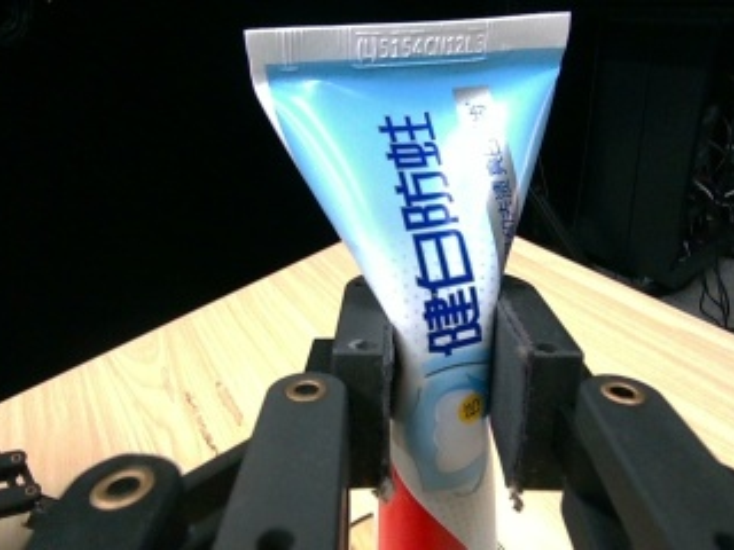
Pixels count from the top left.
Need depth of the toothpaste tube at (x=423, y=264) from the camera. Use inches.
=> Around 3.4 inches.
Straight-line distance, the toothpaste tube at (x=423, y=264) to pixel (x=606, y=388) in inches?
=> Looks like 1.3 inches.
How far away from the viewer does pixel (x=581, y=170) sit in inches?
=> Pixel (x=581, y=170) sits about 51.5 inches away.
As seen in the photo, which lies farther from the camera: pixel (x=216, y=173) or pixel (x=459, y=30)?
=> Pixel (x=216, y=173) is the more distant one.
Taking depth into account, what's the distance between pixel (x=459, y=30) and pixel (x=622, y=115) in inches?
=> It comes to 49.9 inches.
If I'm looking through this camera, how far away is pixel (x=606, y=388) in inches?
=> 2.7 inches.
